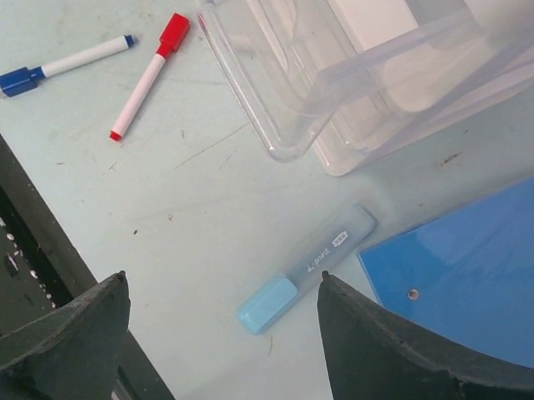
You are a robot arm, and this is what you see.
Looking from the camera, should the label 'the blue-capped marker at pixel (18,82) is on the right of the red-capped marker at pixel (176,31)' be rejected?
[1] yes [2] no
1
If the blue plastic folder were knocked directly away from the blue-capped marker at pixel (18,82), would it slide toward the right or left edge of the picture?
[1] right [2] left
1
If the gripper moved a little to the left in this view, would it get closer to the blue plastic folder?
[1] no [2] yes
1
